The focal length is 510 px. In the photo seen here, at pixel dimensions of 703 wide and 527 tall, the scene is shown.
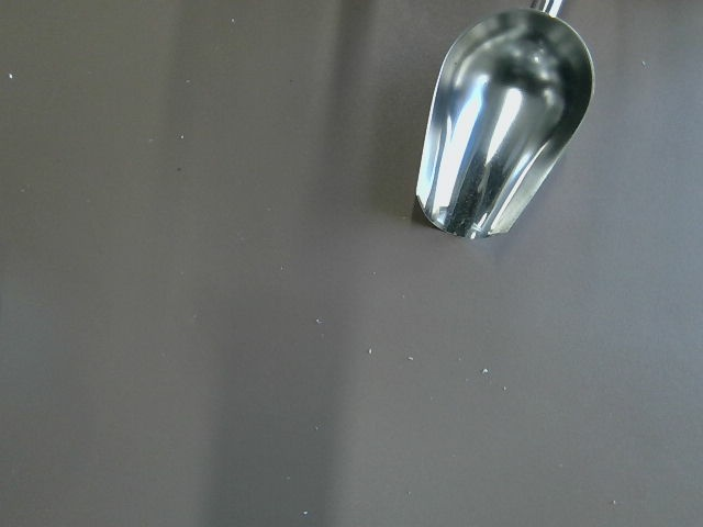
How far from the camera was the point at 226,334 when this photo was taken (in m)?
0.37

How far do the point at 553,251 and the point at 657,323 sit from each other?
8.6 cm

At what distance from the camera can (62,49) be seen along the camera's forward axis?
388 mm

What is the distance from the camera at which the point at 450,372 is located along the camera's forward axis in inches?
14.07

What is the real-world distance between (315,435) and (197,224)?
0.17m

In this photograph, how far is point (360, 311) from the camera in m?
0.36

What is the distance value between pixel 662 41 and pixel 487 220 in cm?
18.8

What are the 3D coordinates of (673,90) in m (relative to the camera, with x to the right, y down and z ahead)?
(0.230, -0.123, 0.362)

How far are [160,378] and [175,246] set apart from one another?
9.6cm

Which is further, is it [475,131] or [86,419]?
[86,419]

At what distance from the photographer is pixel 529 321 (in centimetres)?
35.7

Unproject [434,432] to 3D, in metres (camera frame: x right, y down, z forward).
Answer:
(0.057, 0.119, 0.355)

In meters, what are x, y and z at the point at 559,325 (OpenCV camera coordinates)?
(0.145, 0.045, 0.356)

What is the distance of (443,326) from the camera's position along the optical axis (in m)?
0.36

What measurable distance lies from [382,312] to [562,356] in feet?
0.42

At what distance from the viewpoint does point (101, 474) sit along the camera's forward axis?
0.36 meters

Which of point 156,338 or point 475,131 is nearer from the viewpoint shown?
point 475,131

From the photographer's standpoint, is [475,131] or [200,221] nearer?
[475,131]

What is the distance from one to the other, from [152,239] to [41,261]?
86 millimetres

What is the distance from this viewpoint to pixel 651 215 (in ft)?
1.17

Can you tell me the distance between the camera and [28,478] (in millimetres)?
368
